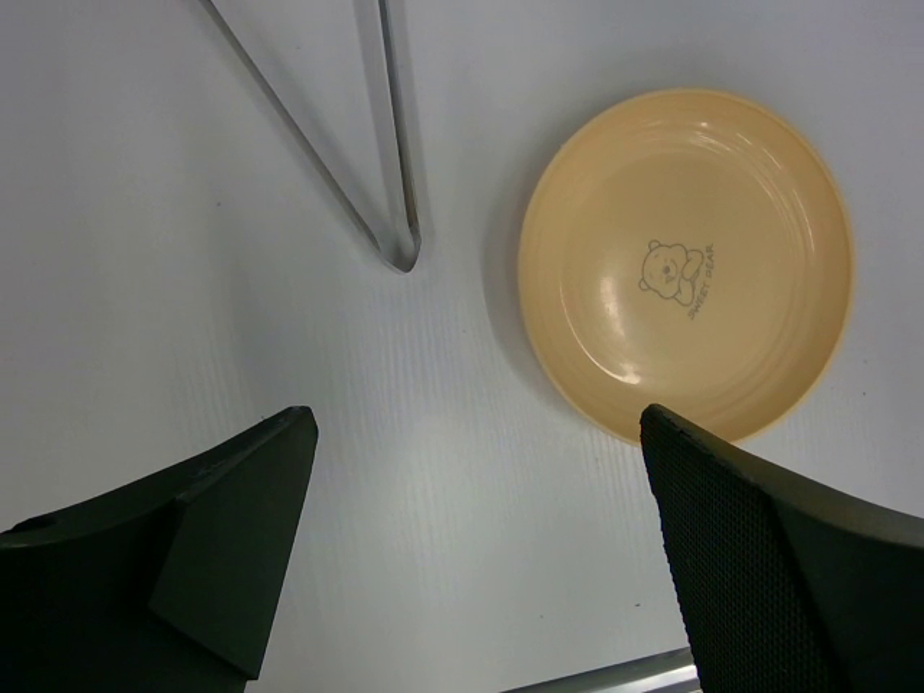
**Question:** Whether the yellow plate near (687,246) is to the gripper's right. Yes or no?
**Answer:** yes

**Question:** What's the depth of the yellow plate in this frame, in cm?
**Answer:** 32.7 centimeters

